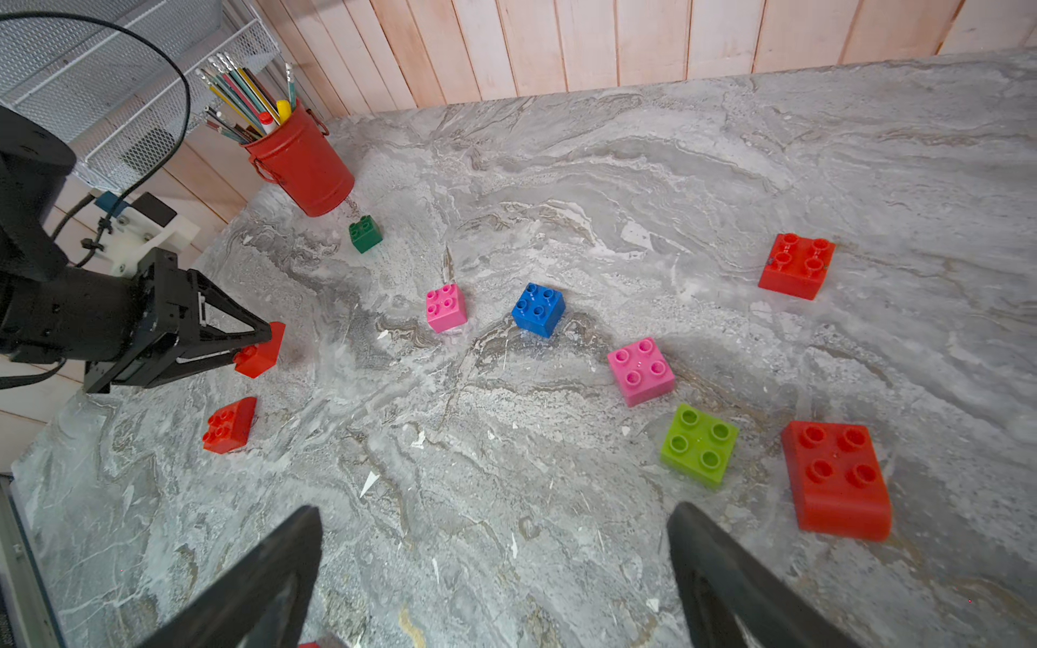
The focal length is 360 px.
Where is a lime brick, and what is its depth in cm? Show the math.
Location: (697, 451)
Edges: (686, 474), (711, 416)
Apparent size = √((711 - 686)² + (474 - 416)²) = 63 px
Real size ≈ 3.5 cm
Depth = focal length · real size / apparent size = 360 · 3.5 / 63 = 20.0 cm
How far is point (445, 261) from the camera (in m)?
0.399
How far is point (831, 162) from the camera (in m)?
0.293
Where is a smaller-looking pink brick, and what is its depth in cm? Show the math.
Location: (639, 365)
Edges: (617, 382), (666, 361)
Apparent size = √((666 - 617)² + (382 - 361)²) = 53 px
Real size ≈ 3.4 cm
Depth = focal length · real size / apparent size = 360 · 3.4 / 53 = 23.1 cm
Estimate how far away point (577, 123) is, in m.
0.440
